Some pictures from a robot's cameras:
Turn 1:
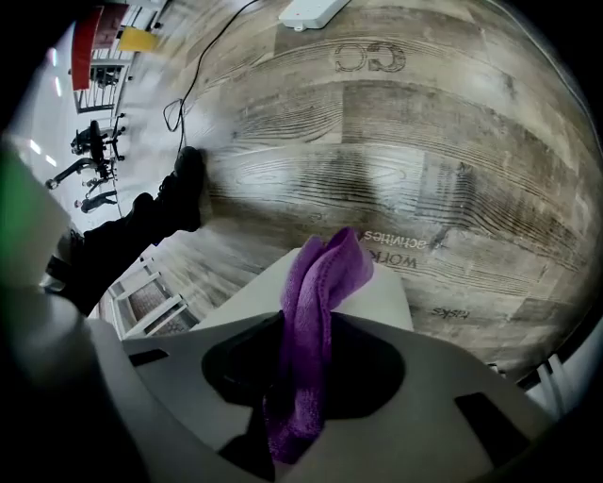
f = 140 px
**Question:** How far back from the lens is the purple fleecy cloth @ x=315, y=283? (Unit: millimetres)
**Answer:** 95 mm

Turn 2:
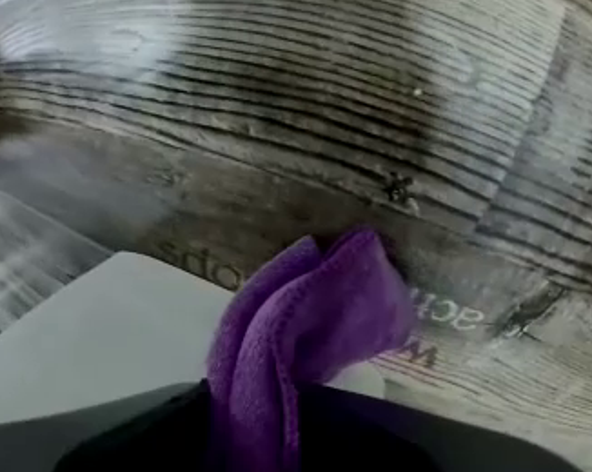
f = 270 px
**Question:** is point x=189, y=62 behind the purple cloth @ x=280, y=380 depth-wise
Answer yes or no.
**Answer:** Yes

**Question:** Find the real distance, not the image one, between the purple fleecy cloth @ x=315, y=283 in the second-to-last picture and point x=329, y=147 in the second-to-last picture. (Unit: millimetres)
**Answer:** 200 mm

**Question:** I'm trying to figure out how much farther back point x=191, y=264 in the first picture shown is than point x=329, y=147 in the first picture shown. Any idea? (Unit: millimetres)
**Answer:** 417 mm

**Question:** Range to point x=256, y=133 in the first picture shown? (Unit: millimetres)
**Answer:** 225 mm

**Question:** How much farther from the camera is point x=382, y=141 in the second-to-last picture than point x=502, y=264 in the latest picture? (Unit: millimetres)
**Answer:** 49 mm

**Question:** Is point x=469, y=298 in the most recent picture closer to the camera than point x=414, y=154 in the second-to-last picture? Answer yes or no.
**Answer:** Yes

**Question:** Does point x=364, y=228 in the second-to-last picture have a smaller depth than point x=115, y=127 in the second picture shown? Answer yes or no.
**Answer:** No

